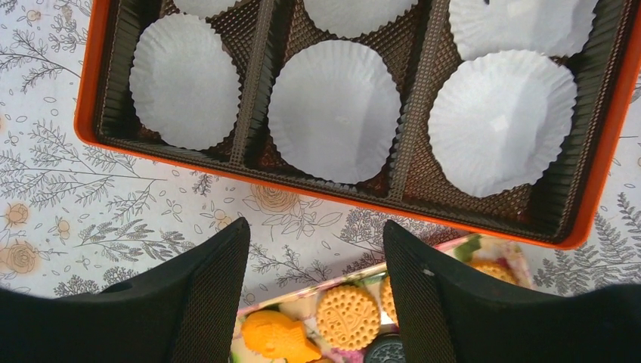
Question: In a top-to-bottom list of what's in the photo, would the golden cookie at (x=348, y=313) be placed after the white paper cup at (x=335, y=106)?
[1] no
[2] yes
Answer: [2] yes

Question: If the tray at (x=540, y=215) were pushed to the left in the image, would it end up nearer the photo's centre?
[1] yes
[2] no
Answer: [1] yes

